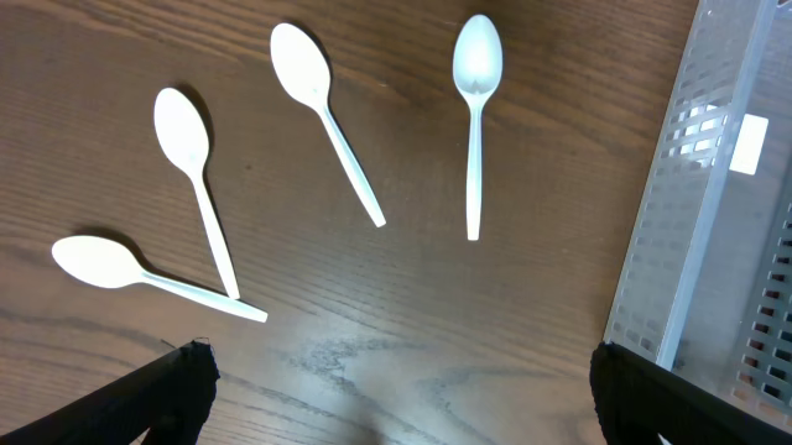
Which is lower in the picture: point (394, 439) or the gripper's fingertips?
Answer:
point (394, 439)
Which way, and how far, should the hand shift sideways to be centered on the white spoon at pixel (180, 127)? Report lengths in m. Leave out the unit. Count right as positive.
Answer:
-0.168
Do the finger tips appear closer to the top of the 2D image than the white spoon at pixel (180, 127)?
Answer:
no
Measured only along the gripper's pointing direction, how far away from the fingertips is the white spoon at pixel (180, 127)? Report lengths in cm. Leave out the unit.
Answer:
23.6
